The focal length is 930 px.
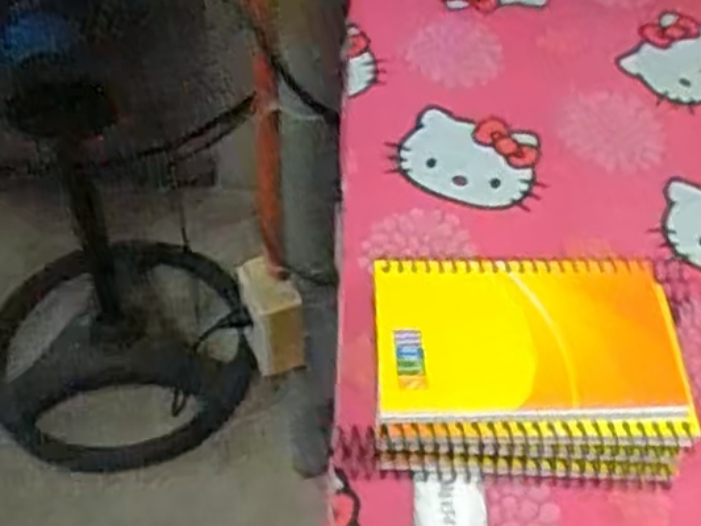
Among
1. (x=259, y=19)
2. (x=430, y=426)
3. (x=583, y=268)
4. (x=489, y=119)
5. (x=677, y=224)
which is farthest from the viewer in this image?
(x=259, y=19)

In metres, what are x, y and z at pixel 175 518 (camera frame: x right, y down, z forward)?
(-0.252, 0.369, 1.341)

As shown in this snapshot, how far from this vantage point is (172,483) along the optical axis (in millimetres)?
1366

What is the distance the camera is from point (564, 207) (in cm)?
51.5

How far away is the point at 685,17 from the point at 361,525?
0.418 m

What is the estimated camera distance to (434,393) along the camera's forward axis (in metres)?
0.389

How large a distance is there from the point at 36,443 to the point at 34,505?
9.4 cm

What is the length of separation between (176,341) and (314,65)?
69.3 cm

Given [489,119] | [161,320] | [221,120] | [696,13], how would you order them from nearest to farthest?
[489,119] < [696,13] < [221,120] < [161,320]

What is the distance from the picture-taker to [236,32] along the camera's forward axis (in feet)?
2.688

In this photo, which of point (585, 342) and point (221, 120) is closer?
point (585, 342)

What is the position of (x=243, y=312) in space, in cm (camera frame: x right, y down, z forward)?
(-11.6, 5.4, 101.5)

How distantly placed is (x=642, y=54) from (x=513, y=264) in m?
0.244

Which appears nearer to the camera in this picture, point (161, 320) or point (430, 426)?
point (430, 426)

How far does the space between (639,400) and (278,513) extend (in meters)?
0.991

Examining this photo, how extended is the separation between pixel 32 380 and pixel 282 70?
2.729ft

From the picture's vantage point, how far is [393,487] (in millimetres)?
407

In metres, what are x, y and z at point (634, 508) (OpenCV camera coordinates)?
(0.125, 0.108, 0.404)

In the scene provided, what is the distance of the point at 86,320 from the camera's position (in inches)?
59.22

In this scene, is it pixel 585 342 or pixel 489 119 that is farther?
pixel 489 119

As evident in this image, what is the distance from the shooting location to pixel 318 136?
2.717ft

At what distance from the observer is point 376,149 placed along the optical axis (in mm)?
537

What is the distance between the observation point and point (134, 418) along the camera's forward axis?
139.6cm
